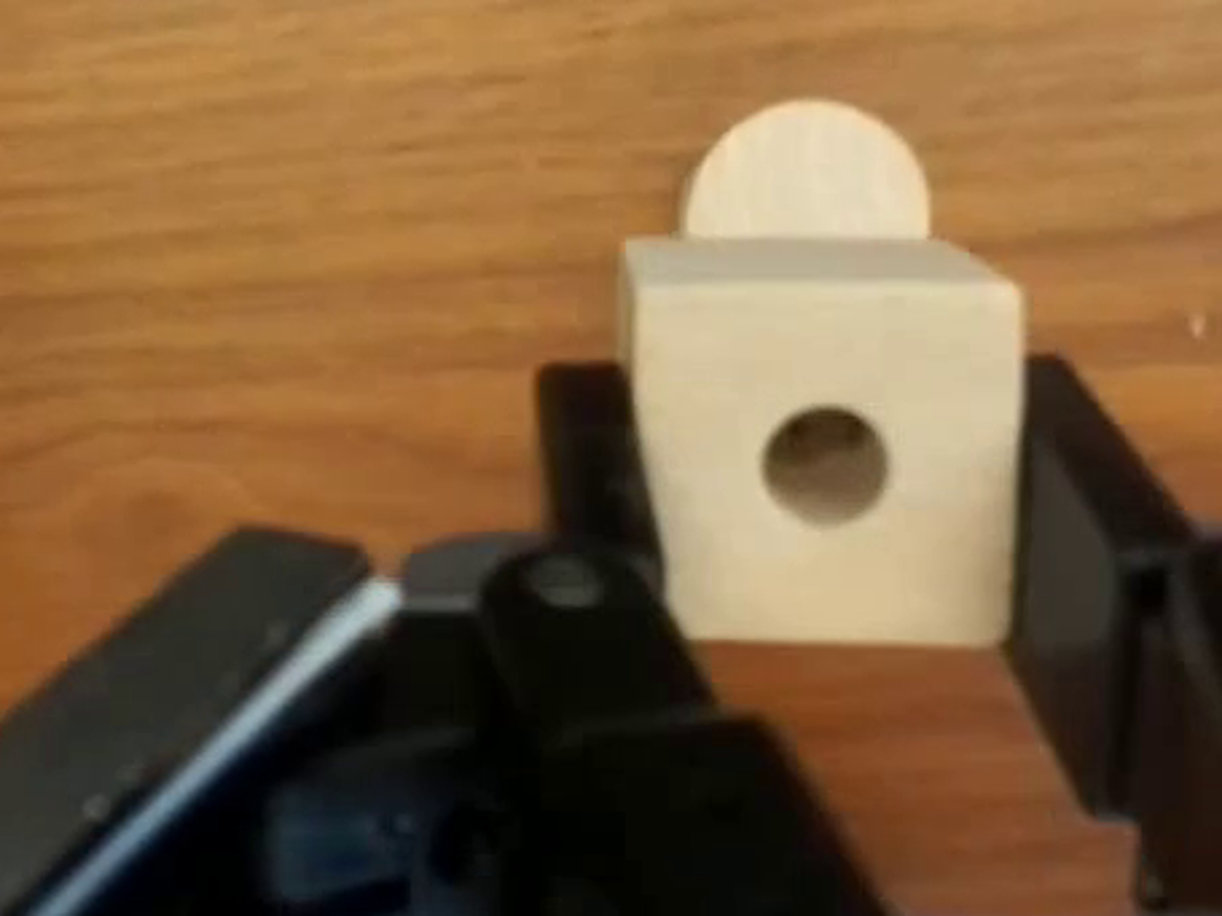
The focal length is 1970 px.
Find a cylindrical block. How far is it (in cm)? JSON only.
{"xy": [807, 175], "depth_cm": 23.4}
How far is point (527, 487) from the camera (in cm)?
27.1
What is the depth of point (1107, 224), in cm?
26.5
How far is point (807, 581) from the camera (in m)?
0.158
